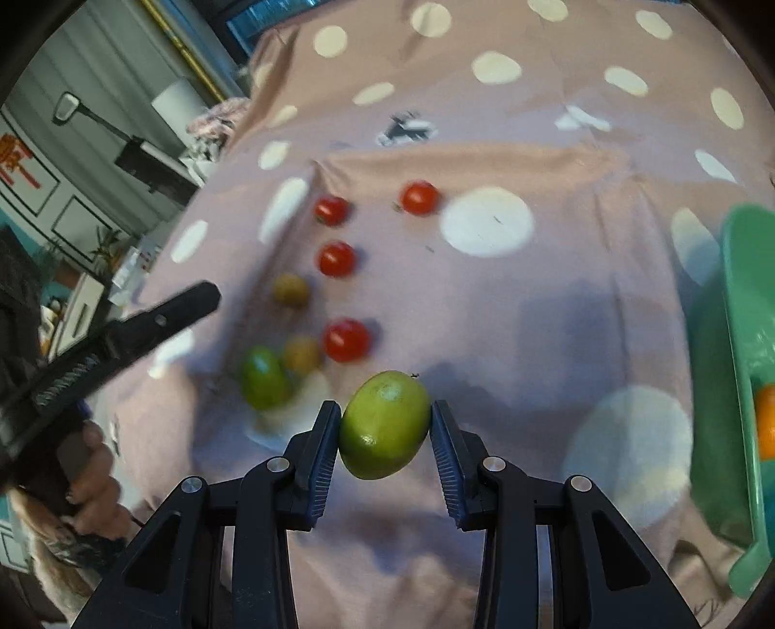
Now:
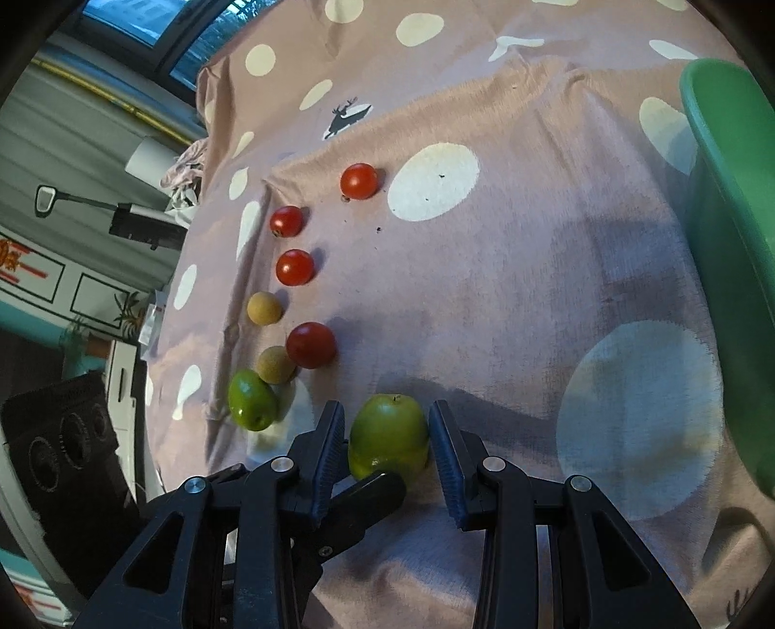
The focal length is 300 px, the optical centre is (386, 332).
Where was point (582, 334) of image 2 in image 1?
[597, 386]
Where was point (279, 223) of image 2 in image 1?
[325, 210]
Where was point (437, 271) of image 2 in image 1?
[481, 304]
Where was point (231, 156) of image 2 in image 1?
[267, 124]
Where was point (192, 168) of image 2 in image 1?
[222, 124]
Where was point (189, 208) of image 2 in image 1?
[206, 162]
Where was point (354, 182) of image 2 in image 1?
[416, 198]
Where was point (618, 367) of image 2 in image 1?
[621, 416]
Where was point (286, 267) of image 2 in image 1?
[331, 257]
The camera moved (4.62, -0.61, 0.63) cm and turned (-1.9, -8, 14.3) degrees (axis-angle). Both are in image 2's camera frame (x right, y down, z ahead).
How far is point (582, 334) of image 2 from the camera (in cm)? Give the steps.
Match in image 1: (597, 386)
Lens distortion: too large to triangulate
Depth ~ 9.5 cm
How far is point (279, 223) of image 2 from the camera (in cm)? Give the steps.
Match in image 1: (325, 210)
Lens distortion: too large to triangulate
Depth ~ 22.7 cm
